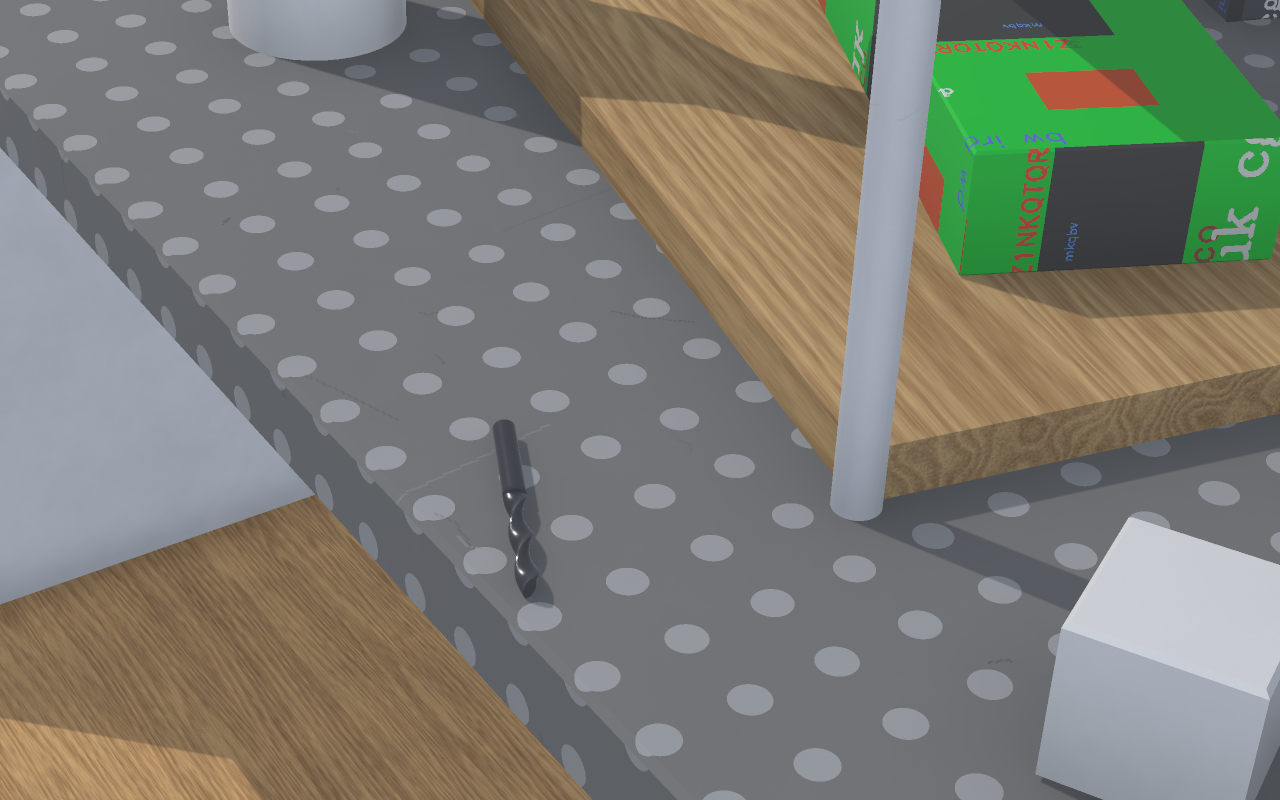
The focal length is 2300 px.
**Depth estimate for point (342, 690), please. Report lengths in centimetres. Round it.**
152

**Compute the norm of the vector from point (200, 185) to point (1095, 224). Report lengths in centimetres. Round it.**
26

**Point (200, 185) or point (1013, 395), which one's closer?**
point (1013, 395)

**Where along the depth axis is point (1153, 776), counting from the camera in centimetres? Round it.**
47

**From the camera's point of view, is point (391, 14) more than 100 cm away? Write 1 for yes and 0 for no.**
0

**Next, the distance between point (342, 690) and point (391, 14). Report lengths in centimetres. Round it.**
83

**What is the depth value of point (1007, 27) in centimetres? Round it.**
67

